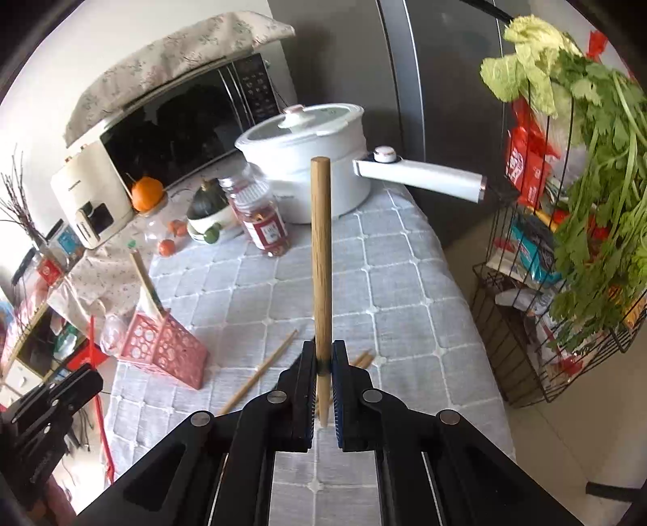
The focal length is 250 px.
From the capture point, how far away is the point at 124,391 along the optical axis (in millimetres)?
297

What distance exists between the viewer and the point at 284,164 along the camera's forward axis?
1.122 ft

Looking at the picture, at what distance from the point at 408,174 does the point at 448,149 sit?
26.5 centimetres

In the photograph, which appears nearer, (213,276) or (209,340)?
(209,340)

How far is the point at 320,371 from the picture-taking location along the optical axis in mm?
119

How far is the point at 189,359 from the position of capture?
281mm

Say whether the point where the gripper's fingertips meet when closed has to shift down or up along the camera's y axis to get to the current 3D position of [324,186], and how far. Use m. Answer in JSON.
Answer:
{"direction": "up", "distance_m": 0.071}

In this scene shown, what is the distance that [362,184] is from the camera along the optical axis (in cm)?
41.8

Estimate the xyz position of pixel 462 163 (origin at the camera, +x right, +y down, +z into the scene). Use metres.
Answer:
(0.356, -0.316, 0.522)

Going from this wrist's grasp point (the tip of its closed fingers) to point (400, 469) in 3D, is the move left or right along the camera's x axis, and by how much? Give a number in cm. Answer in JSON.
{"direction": "right", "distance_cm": 1.7}

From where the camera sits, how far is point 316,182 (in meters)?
0.083

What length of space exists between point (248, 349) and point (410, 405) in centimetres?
21.3

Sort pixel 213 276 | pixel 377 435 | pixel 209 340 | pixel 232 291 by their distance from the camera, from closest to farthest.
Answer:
1. pixel 377 435
2. pixel 209 340
3. pixel 232 291
4. pixel 213 276

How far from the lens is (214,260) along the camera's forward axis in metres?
0.450

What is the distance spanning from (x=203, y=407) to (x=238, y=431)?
0.274 metres

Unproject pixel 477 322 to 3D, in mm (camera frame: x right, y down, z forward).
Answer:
(331, 82, 468)

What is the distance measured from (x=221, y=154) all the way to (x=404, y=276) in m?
0.540

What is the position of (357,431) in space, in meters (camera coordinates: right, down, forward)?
(0.010, 0.045, 0.067)

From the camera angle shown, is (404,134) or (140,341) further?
(404,134)

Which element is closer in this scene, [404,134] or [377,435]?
[377,435]

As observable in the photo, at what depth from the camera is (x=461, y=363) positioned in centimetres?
23.5

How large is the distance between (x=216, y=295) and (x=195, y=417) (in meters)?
0.356

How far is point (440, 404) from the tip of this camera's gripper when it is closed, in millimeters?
168

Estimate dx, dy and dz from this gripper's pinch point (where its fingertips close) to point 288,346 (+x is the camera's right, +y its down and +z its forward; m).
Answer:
(-0.047, 0.041, 0.177)

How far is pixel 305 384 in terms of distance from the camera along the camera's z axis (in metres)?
0.089

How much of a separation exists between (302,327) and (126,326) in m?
0.662

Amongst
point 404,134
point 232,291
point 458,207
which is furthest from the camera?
point 458,207
